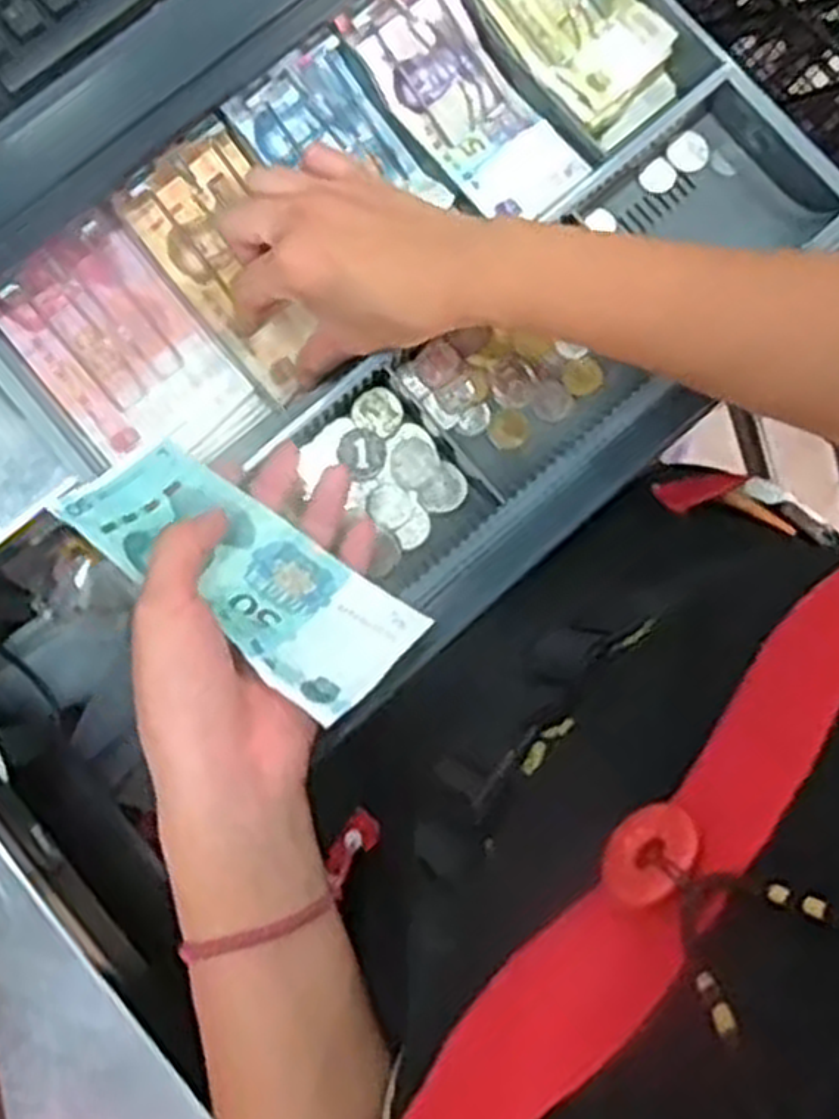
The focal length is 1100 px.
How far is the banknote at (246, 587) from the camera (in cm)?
44.5
